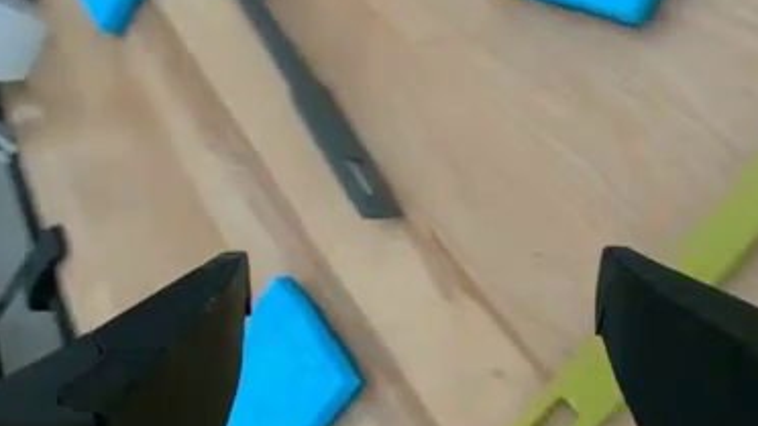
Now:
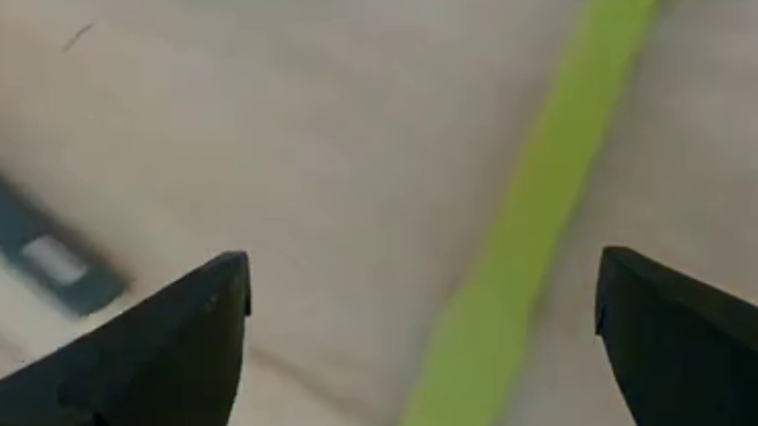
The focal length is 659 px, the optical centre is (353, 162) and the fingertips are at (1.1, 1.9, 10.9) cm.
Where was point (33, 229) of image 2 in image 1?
[354, 153]
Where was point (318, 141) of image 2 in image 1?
[575, 155]
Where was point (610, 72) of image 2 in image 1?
out of view
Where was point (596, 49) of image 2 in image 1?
out of view
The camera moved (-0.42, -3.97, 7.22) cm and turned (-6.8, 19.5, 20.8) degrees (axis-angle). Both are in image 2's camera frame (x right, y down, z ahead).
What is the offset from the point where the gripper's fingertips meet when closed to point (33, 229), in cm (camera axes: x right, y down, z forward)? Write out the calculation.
In image 1: (354, 153)
Lens distortion: small
Without the rotation = (354, 153) rotated by (6.8, -19.5, -20.8) degrees = (106, 115)
Shift in y = 115 - 229 = -114 px
Pixels from centre = 115 - 162 = -47 px
Depth = (focal length × move down - pixels from centre × move ahead) / shift = (659 × (-3.97) - (-47) × 7.22) / (-114) = (-2616.23 - (-339.34)) / (-114) = -2276.89 / (-114) = 20.0 cm
Right of the camera = (x - centre x) × depth / focal length = (33 - 353) × 20.0 / 659 = -9.7 cm
Down from the camera = (y - centre y) × depth / focal length = (229 - 162) × 20.0 / 659 = 2.0 cm
Offset = (right, down, depth) - fingertips = (-9.7, 2.0, 20.0) - (1.1, 1.9, 10.9) = (-10.8, 0.1, 9.1) cm
Would closing now pinch that exact spot? no
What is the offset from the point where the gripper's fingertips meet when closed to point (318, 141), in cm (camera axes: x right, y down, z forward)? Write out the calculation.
In image 1: (575, 155)
Lens distortion: small
Without the rotation = (575, 155) rotated by (6.8, -19.5, -20.8) degrees = (319, 43)
Shift in y = 43 - 141 = -98 px
Pixels from centre = 43 - 162 = -119 px
Depth = (focal length × move down - pixels from centre × move ahead) / shift = (659 × (-3.97) - (-119) × 7.22) / (-98) = (-2616.23 - (-859.18)) / (-98) = -1757.05 / (-98) = 17.9 cm
Right of the camera = (x - centre x) × depth / focal length = (318 - 353) × 17.9 / 659 = -1.0 cm
Down from the camera = (y - centre y) × depth / focal length = (141 - 162) × 17.9 / 659 = -0.6 cm
Offset = (right, down, depth) - fingertips = (-1.0, -0.6, 17.9) - (1.1, 1.9, 10.9) = (-2.1, -2.5, 7.0) cm
Would closing now pinch that exact spot? no
